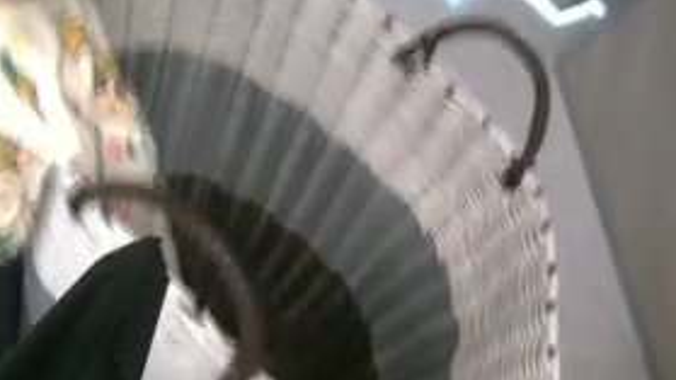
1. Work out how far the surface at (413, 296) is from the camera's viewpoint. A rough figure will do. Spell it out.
Seven hundred thirty-eight millimetres
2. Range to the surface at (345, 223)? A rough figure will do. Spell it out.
Seven hundred eighty-three millimetres
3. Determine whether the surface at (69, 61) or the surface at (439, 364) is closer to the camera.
The surface at (69, 61)
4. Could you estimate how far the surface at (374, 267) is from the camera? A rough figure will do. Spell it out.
Seven hundred eighty millimetres
